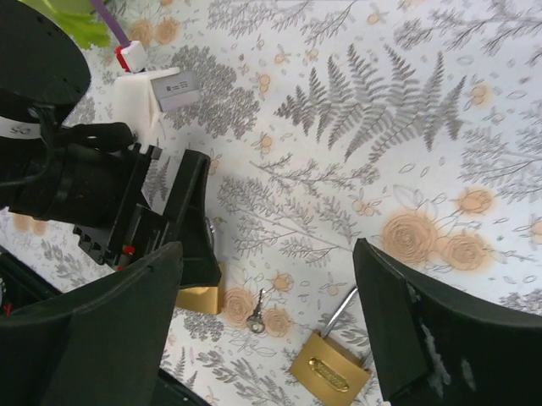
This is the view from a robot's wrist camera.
If you measured straight from the small key at pixel (x=257, y=311) to the spot at pixel (x=15, y=167) with a ruler, what would you get in cm? Answer in JSON.
=> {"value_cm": 22.4}
how far away is the small key at pixel (x=257, y=311) from the camera in this shot
Measure in cm. Answer in JSON.
=> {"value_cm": 31.9}
For my depth test, please say which of the spot at pixel (x=174, y=315) and the spot at pixel (x=469, y=205) is the farther object. Answer in JSON.
=> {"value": "spot at pixel (x=174, y=315)"}
